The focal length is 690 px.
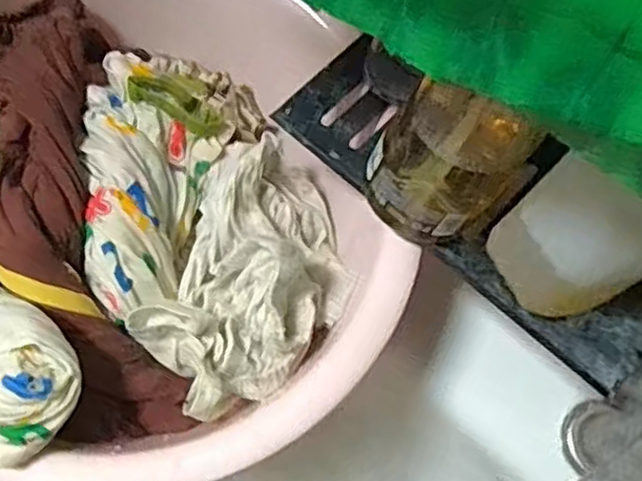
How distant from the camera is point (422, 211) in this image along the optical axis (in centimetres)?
40.3

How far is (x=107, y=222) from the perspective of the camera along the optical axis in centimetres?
41.4

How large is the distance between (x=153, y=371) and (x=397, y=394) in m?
0.27

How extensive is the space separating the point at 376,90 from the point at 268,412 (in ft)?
0.72

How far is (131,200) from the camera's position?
423mm

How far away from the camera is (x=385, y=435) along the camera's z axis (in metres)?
0.63

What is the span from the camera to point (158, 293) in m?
0.42

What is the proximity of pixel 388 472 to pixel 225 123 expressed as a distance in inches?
13.41

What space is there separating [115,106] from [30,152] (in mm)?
72

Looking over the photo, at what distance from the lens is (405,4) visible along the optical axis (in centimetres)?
23.0

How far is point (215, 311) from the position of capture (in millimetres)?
435

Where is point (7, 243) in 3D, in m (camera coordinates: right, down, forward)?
(-0.188, 0.002, 0.382)

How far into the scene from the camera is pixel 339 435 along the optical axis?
24.66 inches

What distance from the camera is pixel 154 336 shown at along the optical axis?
0.40 m

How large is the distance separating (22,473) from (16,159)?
0.19m

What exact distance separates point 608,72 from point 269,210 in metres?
0.30

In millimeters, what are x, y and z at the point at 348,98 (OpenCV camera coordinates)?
(13, -95, 463)

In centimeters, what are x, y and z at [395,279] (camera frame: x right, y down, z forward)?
(3.9, 2.2, 42.8)
